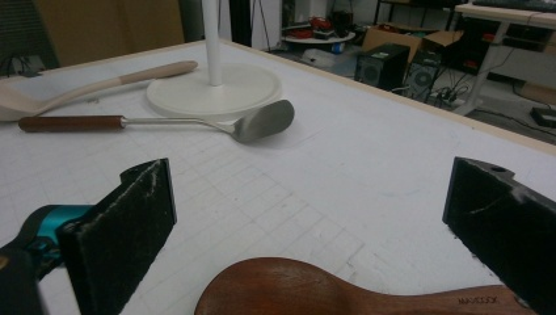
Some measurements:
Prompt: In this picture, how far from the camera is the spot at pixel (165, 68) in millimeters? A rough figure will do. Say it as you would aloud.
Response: four hundred sixty-five millimetres

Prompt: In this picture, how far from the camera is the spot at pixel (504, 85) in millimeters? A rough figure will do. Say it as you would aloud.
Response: two thousand two hundred one millimetres

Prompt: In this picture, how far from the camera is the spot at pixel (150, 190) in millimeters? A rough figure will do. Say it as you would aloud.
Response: seventy-seven millimetres

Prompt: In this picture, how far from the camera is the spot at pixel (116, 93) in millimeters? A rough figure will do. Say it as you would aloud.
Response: four hundred forty-four millimetres

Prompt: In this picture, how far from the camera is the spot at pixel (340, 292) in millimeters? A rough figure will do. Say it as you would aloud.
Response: one hundred seventy-four millimetres

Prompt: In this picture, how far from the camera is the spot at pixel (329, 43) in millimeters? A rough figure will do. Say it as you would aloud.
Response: two thousand eight hundred twenty-eight millimetres

